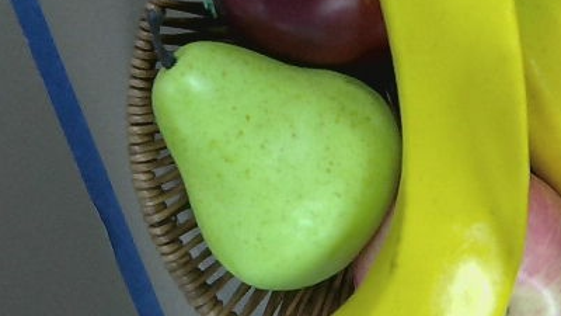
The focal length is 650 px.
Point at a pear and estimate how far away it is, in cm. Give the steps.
Position in the image: (286, 152)
Opposite edges: (238, 277), (293, 65)
Apparent span = sqrt((293 - 238)^2 + (277 - 65)^2) = 219 px
True span ≈ 7.0 cm
Depth = focal length * true span / apparent span = 650 * 7.0 / 219 = 20.8 cm
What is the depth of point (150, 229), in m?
0.230
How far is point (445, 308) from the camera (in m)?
0.167
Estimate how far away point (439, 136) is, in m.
0.164
